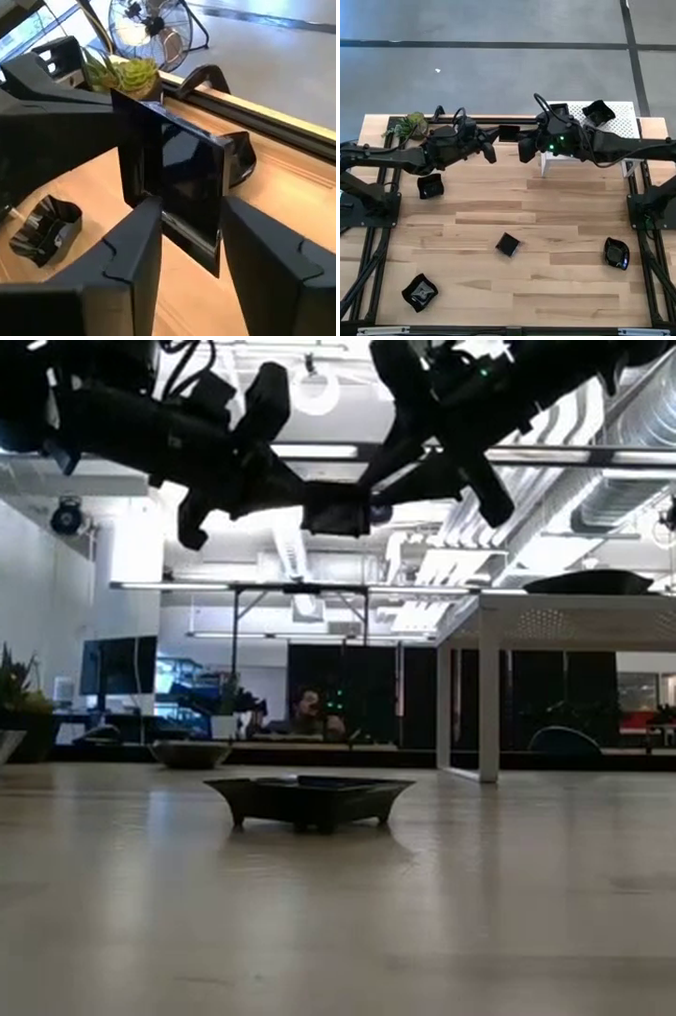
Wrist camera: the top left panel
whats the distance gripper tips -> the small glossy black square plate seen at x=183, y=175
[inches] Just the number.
0.6
